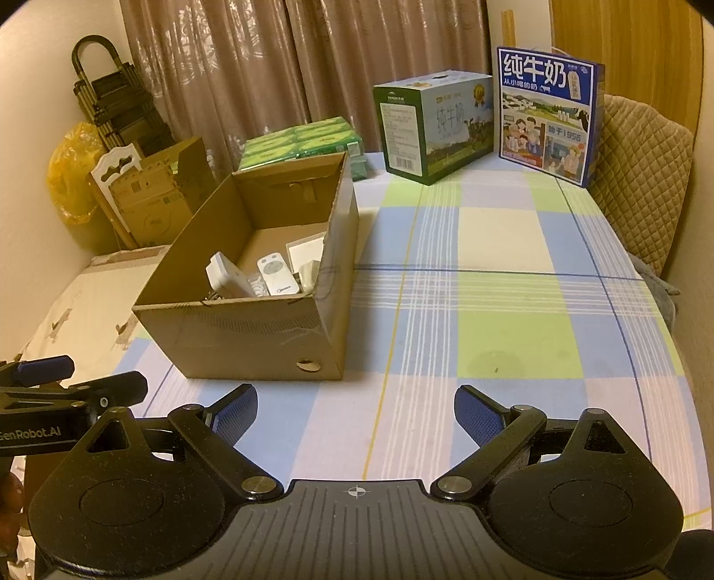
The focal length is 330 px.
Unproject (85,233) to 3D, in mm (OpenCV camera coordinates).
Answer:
(-1418, -391, 1282)

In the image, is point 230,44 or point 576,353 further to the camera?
point 230,44

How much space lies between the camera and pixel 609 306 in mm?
358

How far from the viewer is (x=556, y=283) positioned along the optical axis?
1.324ft

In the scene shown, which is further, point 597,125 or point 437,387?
point 597,125

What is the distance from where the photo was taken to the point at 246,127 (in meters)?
1.59

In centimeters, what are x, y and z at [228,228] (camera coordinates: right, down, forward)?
(-21.7, -13.4, 52.2)

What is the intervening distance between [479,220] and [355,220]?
21.2cm

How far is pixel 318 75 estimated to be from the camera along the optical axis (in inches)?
49.88

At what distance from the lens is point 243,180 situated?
53.4 centimetres

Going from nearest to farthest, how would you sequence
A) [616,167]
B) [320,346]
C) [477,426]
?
1. [477,426]
2. [320,346]
3. [616,167]

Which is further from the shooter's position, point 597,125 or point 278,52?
point 278,52

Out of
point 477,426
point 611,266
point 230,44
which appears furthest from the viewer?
point 230,44

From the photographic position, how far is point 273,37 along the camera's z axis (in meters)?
1.19

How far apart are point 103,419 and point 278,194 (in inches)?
21.36

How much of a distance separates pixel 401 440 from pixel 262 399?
0.527 feet

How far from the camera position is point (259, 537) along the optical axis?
42 millimetres

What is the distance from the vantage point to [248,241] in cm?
59.1

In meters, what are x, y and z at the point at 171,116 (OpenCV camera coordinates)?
(-1.125, -1.160, 1.550)

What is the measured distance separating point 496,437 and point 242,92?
6.266ft

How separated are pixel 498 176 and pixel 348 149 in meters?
0.32

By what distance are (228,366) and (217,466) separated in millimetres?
316

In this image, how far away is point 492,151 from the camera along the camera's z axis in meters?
0.72
